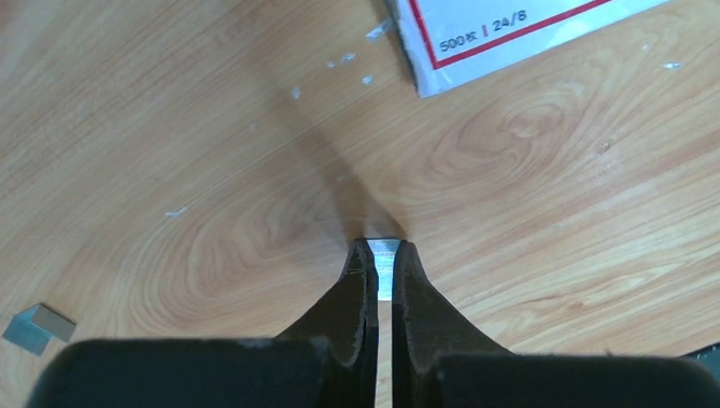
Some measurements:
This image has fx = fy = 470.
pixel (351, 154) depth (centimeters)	13.0
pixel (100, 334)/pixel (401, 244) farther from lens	pixel (100, 334)
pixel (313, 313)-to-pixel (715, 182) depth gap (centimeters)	5.7
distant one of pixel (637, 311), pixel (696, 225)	pixel (637, 311)
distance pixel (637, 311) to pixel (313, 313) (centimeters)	16.1
